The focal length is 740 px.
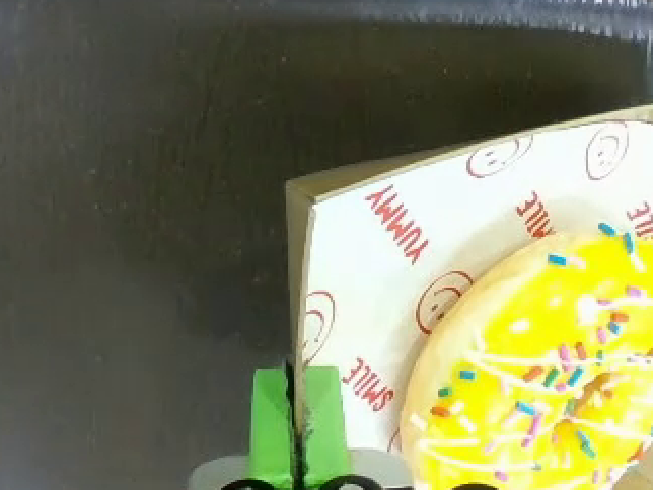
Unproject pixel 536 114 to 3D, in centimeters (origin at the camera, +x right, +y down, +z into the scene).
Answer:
(6.1, -3.7, 20.5)

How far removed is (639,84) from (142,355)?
17.9 cm

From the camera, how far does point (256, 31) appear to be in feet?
0.622

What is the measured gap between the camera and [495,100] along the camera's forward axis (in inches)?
7.95

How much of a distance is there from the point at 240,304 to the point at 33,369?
0.078 metres

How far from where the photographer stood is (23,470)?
259 mm

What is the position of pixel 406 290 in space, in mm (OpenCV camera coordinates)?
(17, 10, 155)

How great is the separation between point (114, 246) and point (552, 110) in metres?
0.136

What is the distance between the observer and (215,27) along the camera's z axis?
0.618ft

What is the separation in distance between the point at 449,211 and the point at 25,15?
0.413 feet

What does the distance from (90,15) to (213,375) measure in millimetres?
122

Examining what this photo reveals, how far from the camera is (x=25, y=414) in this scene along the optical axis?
0.246 metres

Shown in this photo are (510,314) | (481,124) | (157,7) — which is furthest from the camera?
(481,124)

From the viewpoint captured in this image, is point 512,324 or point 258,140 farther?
point 258,140

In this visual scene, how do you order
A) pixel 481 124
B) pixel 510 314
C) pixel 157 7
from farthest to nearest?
pixel 481 124 > pixel 157 7 > pixel 510 314

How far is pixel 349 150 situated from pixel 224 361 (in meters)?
0.082

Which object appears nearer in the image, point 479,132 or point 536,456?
point 536,456

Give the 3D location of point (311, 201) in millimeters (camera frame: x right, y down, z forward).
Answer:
(-3, -8, 137)

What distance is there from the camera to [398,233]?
0.148 metres

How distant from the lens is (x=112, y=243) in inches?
8.51

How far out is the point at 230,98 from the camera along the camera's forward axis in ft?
0.648

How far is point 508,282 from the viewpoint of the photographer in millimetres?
156

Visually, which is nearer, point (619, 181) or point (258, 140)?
point (619, 181)
